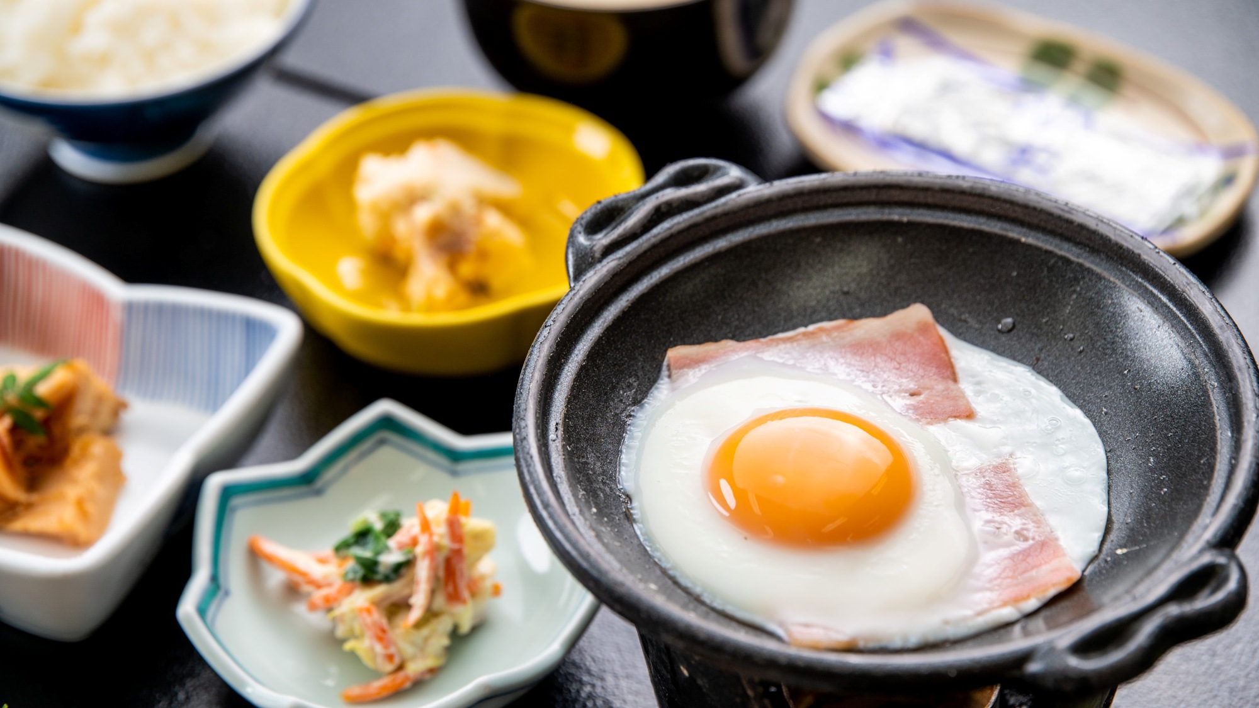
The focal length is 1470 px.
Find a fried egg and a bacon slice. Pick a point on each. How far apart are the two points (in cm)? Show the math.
Fried egg: at (858, 496), depth ~ 31.7 cm
Bacon slice: at (855, 359), depth ~ 34.2 cm
Offset in the image plane ~ 3.0 cm
Depth offset = 34.2 - 31.7 = 2.5 cm
Distance = sqrt(offset in the image plane**2 + depth offset**2) = sqrt(3.0**2 + 2.5**2) = 3.9 cm
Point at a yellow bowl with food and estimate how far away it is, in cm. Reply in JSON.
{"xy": [393, 279], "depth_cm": 47.1}
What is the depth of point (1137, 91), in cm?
51.2
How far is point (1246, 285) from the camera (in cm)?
46.4
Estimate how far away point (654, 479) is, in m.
0.32
